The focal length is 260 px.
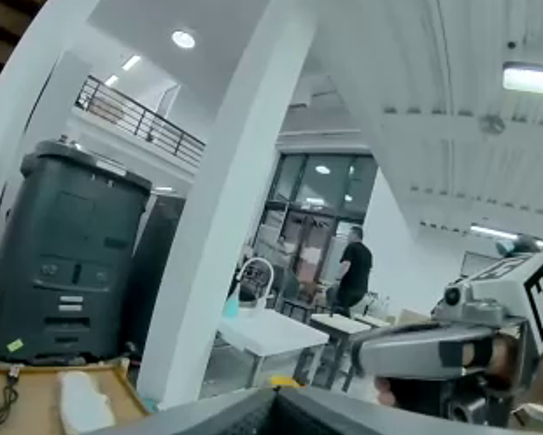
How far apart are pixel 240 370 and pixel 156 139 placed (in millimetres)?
5976

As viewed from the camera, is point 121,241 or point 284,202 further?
point 284,202

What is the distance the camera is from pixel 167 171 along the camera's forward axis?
630.3 cm

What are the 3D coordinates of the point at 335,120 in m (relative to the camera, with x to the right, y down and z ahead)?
(1.502, -2.348, 6.185)

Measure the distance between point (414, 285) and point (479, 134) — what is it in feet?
12.463

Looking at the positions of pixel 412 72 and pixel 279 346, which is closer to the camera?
pixel 279 346

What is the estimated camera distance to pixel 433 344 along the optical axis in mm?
149

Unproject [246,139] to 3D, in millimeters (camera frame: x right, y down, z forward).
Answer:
(-109, -338, 1139)

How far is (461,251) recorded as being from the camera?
4.803 metres

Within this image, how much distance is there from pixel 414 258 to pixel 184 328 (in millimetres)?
5523

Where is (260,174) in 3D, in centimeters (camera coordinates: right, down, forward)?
(-5.3, -20.0, 123.0)

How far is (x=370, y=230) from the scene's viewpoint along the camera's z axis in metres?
5.981

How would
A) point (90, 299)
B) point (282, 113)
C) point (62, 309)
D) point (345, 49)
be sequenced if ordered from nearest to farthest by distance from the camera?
point (62, 309)
point (90, 299)
point (282, 113)
point (345, 49)

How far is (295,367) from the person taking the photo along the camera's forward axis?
2143 mm

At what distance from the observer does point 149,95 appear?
224.19 inches

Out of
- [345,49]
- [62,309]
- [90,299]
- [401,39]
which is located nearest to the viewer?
[62,309]

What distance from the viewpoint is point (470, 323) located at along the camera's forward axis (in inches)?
6.82

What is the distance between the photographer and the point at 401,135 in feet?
9.221

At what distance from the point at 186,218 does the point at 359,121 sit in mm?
2171

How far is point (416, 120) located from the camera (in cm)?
244.3

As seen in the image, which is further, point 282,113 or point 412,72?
point 412,72

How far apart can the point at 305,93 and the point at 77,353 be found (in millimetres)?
5985

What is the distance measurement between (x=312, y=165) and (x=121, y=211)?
273.89 inches
